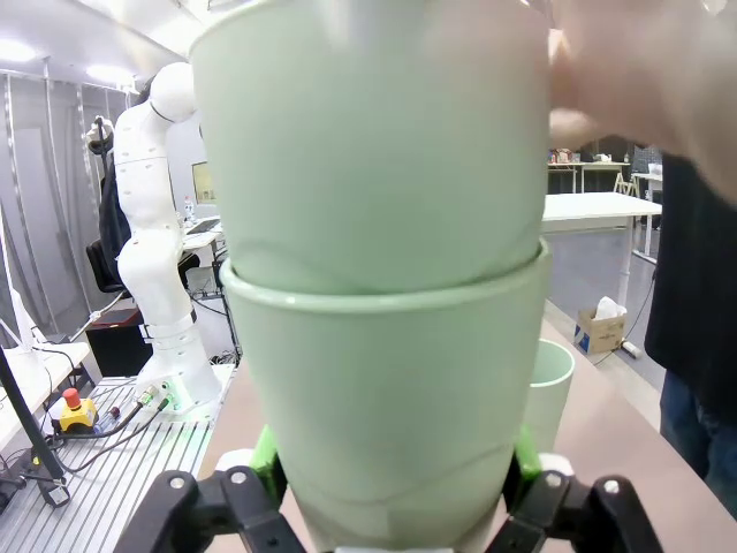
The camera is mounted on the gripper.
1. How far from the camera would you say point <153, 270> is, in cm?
70.6
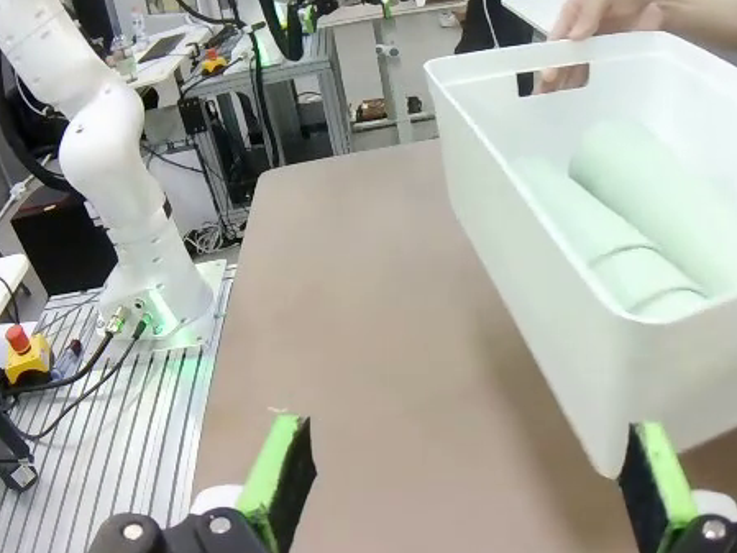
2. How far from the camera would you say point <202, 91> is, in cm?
220.4
